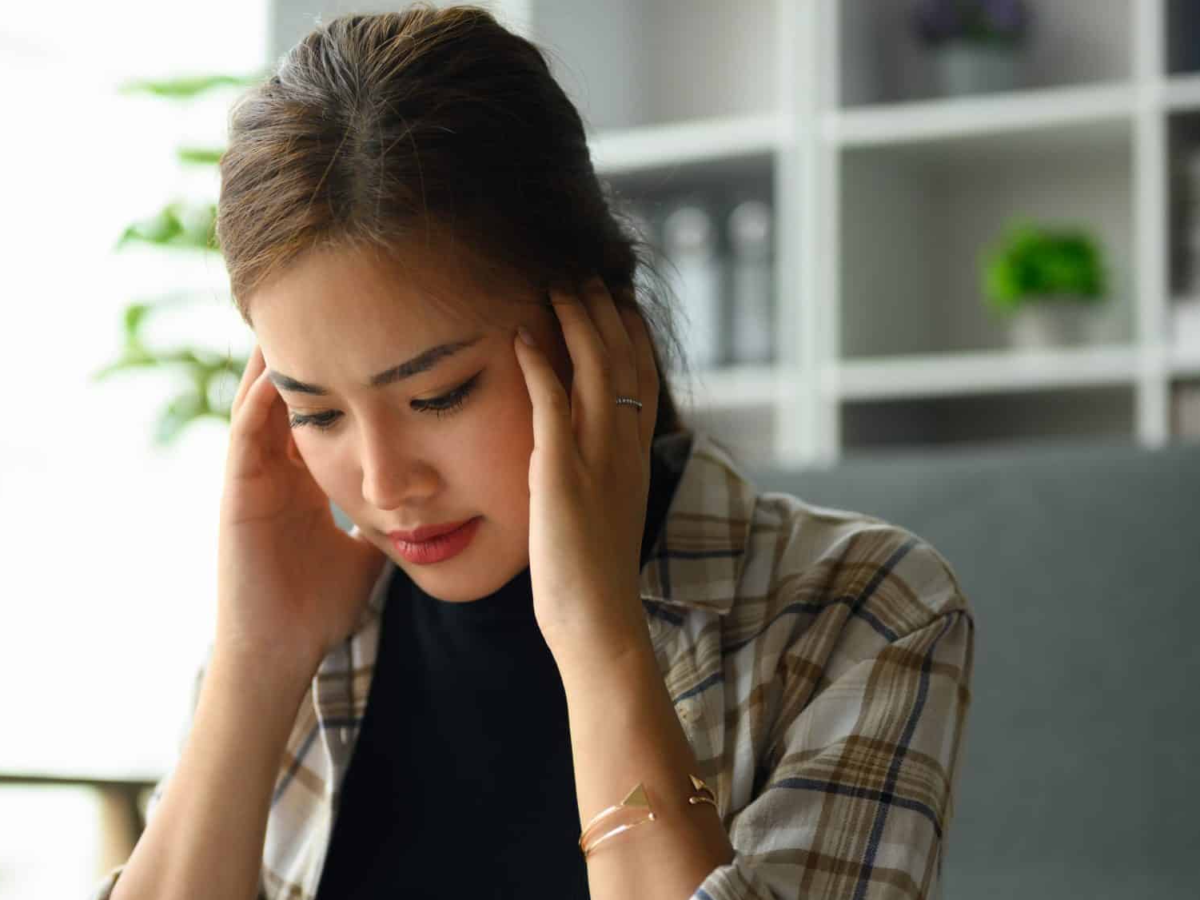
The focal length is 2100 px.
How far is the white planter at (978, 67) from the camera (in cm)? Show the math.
Edges: (933, 72), (1024, 66)
Physical span ≈ 14.8 cm
Span in the image = √((1024 - 933)² + (72 - 66)²) = 91 px
Distance from the camera = focal length · physical span / span in the image = 2100 · 14.8 / 91 = 341.5 cm
